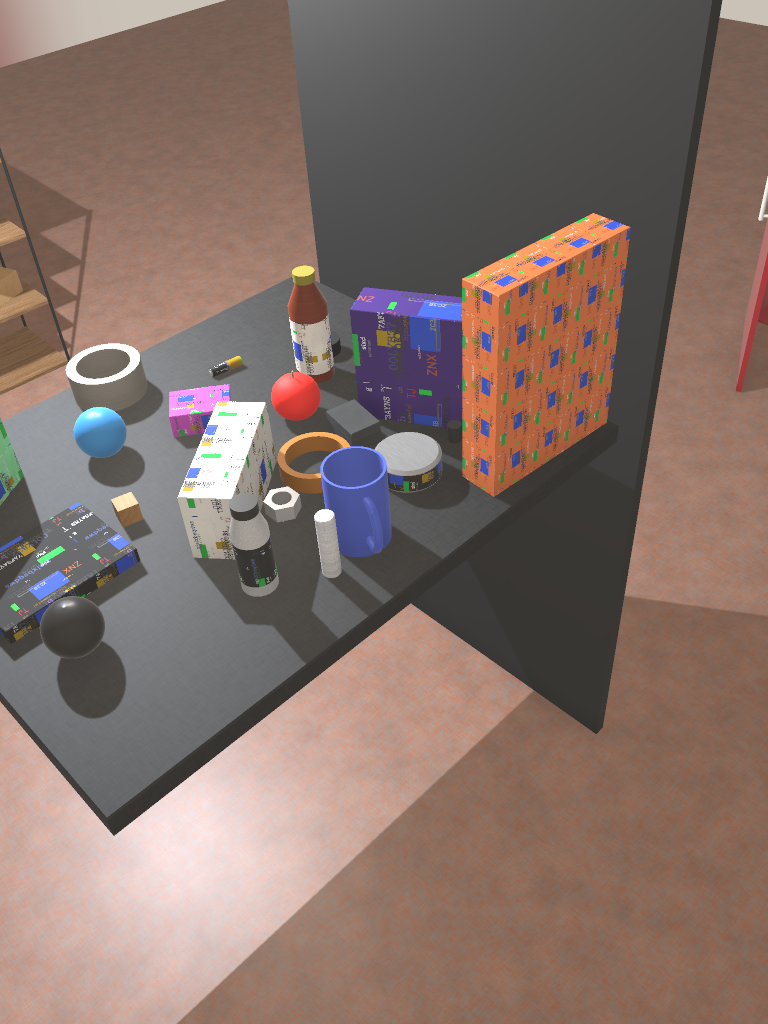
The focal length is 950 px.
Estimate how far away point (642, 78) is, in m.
1.03
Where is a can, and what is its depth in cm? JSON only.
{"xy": [411, 461], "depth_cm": 116.0}
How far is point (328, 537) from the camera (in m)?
1.03
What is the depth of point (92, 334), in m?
2.93
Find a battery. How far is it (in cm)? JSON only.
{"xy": [225, 366], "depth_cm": 138.3}
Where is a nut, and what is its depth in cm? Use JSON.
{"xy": [285, 499], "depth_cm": 116.4}
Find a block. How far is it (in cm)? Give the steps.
Location: (354, 424)
Endpoints: (334, 408), (373, 442)
Size in the image = √((373 - 334)² + (442 - 408)²) = 52 px
Physical size ≈ 7.1 cm
Depth = focal length × physical size / size in the image = 950 × 7.1 / 52 = 129.7 cm
